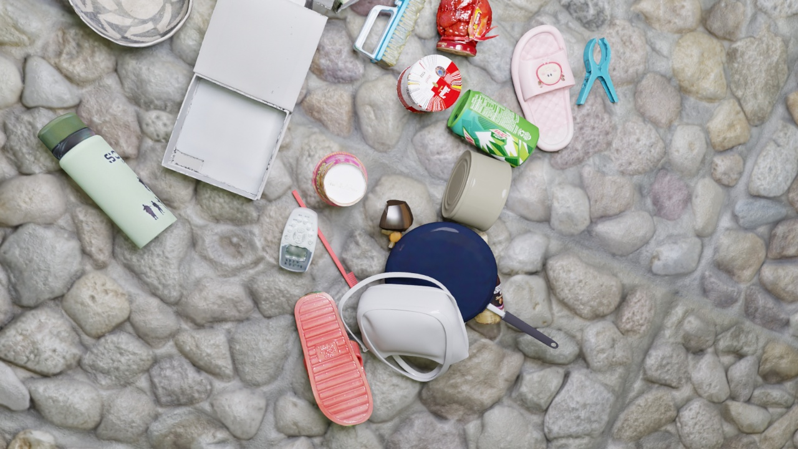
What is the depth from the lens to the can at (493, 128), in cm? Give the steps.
Opposite edges: (454, 105), (532, 152)
Actual span across the view ≈ 15.8 cm
Span in pixels = sqrt((532 - 454)^2 + (152 - 105)^2) = 91 px
Focal length ≈ 570 px
Distance from the camera = focal length * actual span / span in pixels = 570 * 15.8 / 91 = 99.0 cm
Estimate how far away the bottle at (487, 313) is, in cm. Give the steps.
Opposite edges: (485, 232), (484, 324)
Actual span across the view ≈ 17.0 cm
Span in pixels = sqrt((485 - 484)^2 + (324 - 232)^2) = 92 px
Distance from the camera = focal length * actual span / span in pixels = 570 * 17.0 / 92 = 105.3 cm
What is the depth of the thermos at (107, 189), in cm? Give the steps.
Opposite edges: (51, 120), (159, 233)
Actual span across the view ≈ 25.0 cm
Span in pixels = sqrt((159 - 51)^2 + (233 - 120)^2) = 156 px
Distance from the camera = focal length * actual span / span in pixels = 570 * 25.0 / 156 = 91.3 cm
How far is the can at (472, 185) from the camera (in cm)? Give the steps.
Opposite edges: (489, 156), (465, 225)
Actual span across the view ≈ 12.5 cm
Span in pixels = sqrt((489 - 465)^2 + (225 - 156)^2) = 73 px
Distance from the camera = focal length * actual span / span in pixels = 570 * 12.5 / 73 = 97.6 cm
